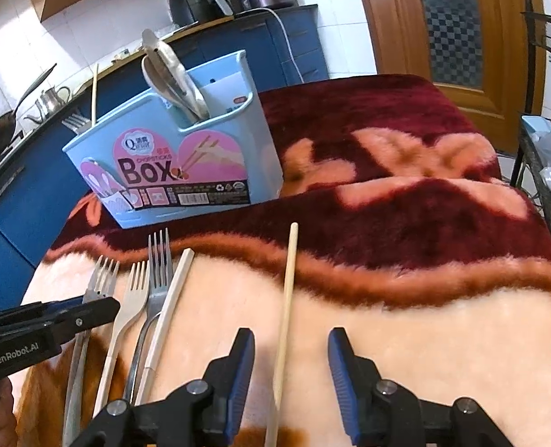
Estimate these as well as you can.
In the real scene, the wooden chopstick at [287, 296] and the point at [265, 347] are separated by 3.0 centimeters, point to point.
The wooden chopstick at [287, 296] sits 14.2 centimeters from the camera.
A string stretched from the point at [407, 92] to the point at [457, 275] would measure 29.5 centimeters.
